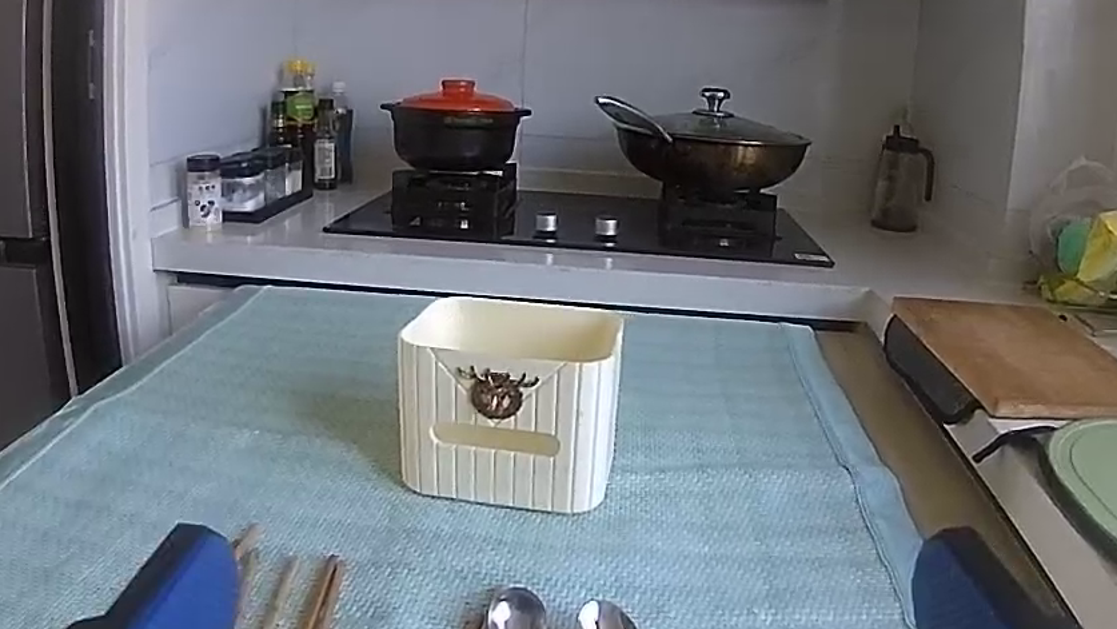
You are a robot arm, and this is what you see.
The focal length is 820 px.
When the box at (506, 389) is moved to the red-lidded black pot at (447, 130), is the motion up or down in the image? up
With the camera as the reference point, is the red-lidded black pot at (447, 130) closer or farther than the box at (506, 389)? farther
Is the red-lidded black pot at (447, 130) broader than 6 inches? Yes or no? yes
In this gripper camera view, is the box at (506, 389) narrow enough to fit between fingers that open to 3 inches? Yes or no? no
